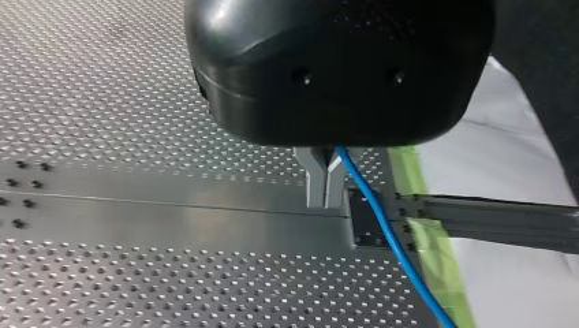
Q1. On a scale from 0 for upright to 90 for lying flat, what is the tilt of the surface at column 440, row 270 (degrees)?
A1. 88

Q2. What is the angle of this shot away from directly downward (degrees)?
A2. 43

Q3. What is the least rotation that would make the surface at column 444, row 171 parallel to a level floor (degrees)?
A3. 0

